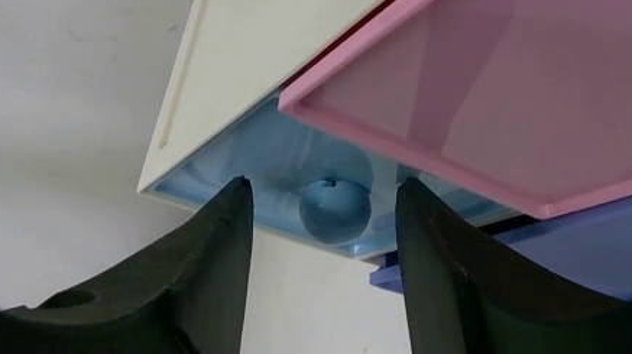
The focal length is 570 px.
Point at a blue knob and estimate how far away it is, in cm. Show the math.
Pixel: (333, 204)
Opposite edges: (300, 211), (369, 211)
Size in the image = 369 - 300 = 69 px
Real size: about 1.8 cm
Depth = focal length * real size / size in the image = 570 * 1.8 / 69 = 14.9 cm
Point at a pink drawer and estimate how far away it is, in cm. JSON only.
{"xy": [574, 64], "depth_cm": 9.4}
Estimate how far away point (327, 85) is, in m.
0.098
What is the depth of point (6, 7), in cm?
41.8
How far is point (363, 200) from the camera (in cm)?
14.6
